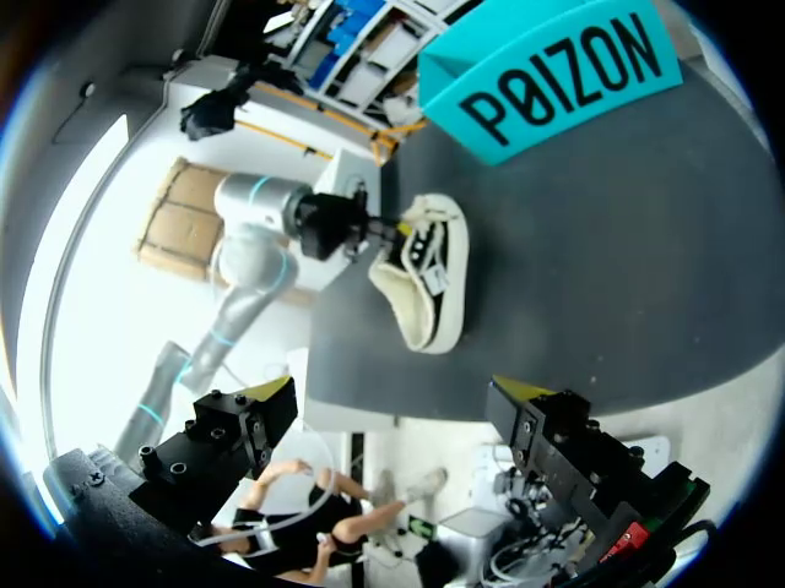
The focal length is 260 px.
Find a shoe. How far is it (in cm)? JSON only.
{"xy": [421, 276], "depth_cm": 33.2}
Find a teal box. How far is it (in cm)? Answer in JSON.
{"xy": [494, 109], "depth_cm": 25.8}
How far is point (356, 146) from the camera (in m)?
2.134
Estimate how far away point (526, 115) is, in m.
0.254
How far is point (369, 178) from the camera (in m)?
0.699
